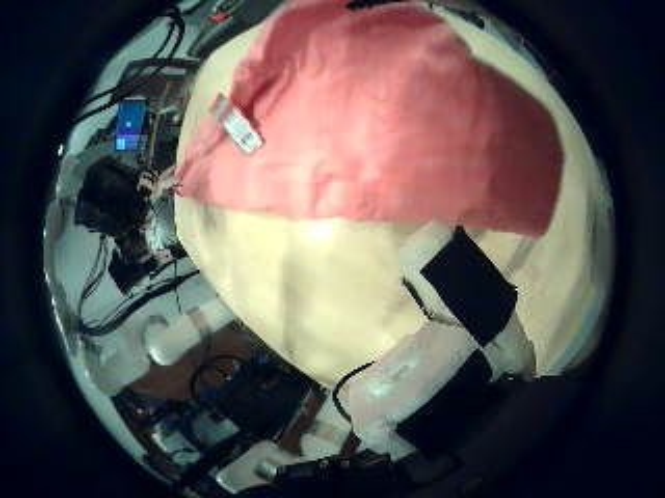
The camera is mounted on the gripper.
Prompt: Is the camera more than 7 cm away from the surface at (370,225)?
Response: Yes.

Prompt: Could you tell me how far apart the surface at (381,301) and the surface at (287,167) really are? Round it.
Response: ~19 cm

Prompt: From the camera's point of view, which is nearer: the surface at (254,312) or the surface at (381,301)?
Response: The surface at (381,301).

